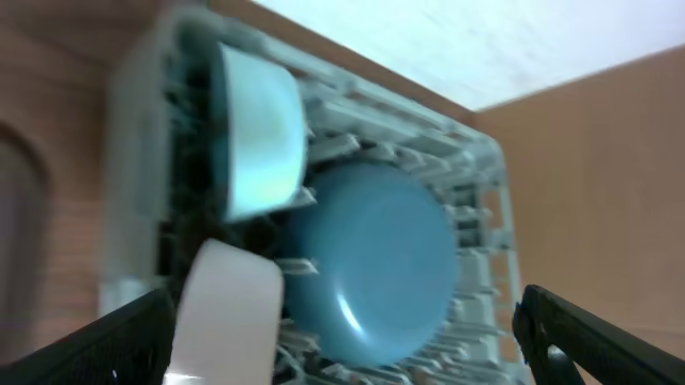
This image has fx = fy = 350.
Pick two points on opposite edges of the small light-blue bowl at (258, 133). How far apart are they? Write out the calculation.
True size ≈ 9.9 cm
Edges: (259, 58), (259, 214)
Size in the image = 214 − 58 = 156 px
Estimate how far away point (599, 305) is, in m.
0.541
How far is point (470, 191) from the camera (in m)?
0.542
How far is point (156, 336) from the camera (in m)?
0.087
